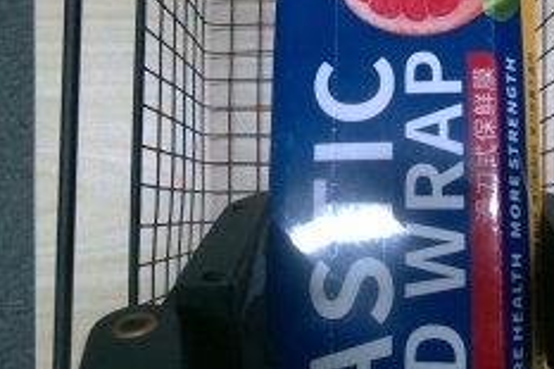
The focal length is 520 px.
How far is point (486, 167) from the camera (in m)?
0.085
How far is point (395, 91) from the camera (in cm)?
8.8
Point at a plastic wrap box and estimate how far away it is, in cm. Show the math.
Location: (398, 208)
Edges: (269, 197), (540, 197)
Size in the image = 540 - 269 = 271 px
Real size ≈ 4.6 cm
Depth = focal length * real size / size in the image = 520 * 4.6 / 271 = 8.8 cm
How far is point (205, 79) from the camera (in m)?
0.235
